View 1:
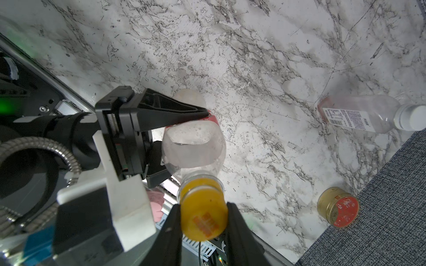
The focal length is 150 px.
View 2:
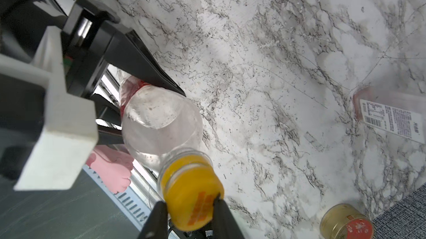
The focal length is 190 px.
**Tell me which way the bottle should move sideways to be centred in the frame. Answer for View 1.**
left

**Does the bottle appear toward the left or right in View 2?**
right

